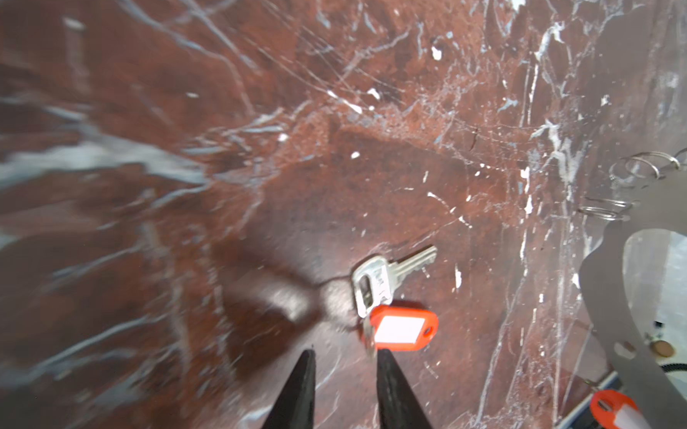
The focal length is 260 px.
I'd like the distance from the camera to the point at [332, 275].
I'd say 0.109 meters.
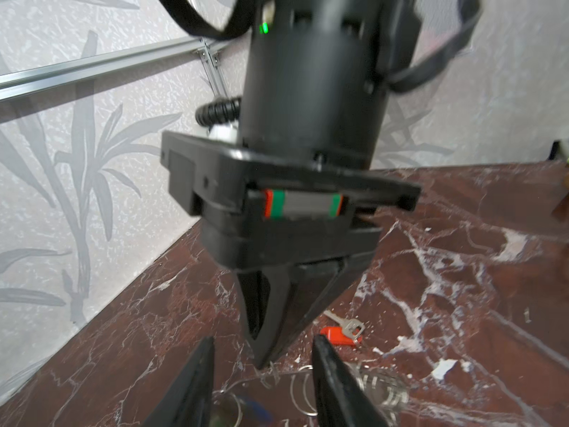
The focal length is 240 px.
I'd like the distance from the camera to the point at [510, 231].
I'd say 0.356 meters.
